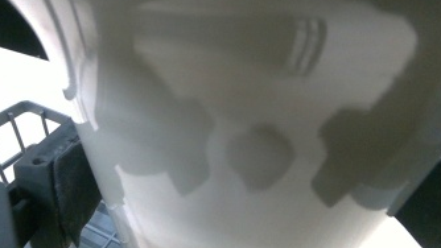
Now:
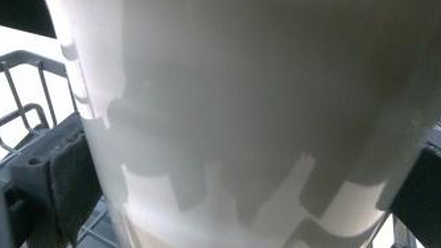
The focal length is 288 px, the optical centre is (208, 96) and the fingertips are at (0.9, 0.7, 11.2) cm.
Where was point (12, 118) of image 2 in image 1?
[16, 159]
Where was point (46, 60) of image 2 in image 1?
[50, 111]
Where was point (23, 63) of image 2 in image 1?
[27, 112]
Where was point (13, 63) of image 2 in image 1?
[18, 113]
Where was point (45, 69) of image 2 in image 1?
[48, 118]
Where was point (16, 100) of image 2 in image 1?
[20, 143]
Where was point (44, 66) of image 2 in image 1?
[47, 116]
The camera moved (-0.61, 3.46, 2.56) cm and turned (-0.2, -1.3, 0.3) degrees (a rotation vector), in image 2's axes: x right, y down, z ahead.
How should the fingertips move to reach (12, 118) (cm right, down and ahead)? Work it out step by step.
Same point in image 1: (16, 159)
Lens distortion: small
Corrected for the turn = (16, 159) rotated by (0.2, 1.3, -0.3) degrees = (26, 158)
Disparity in y = 158 - 118 = 40 px
Pixels from centre = 158 - 96 = 62 px
Depth = (focal length * move down - pixels from centre * move ahead) / disparity = (288 * 3.46 - 62 * 2.56) / 40 = (996.48 - 158.72) / 40 = 837.76 / 40 = 20.9 cm
Right of the camera = (x - centre x) * depth / focal length = (12 - 208) * 20.9 / 288 = -14.2 cm
Down from the camera = (y - centre y) * depth / focal length = (118 - 96) * 20.9 / 288 = 1.6 cm
From the fingertips = (right, down, depth) - fingertips = (-14.2, 1.6, 20.9) - (0.9, 0.7, 11.2) = (-15.1, 0.9, 9.7) cm
Between the fingers? no
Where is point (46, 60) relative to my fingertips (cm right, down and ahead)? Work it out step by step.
Same point in image 1: (50, 111)
Lens distortion: small
Corrected for the turn = (50, 111) rotated by (0.2, 1.3, -0.3) degrees = (59, 111)
Disparity in y = 111 - 60 = 51 px
Pixels from centre = 111 - 96 = 15 px
Depth = (focal length * move down - pixels from centre * move ahead) / disparity = (288 * 3.46 - 15 * 2.56) / 51 = (996.48 - 38.4) / 51 = 958.08 / 51 = 18.8 cm
Right of the camera = (x - centre x) * depth / focal length = (46 - 208) * 18.8 / 288 = -10.6 cm
Down from the camera = (y - centre y) * depth / focal length = (60 - 96) * 18.8 / 288 = -2.4 cm
From the fingertips = (right, down, depth) - fingertips = (-10.6, -2.4, 18.8) - (0.9, 0.7, 11.2) = (-11.5, -3.1, 7.6) cm
Between the fingers? no
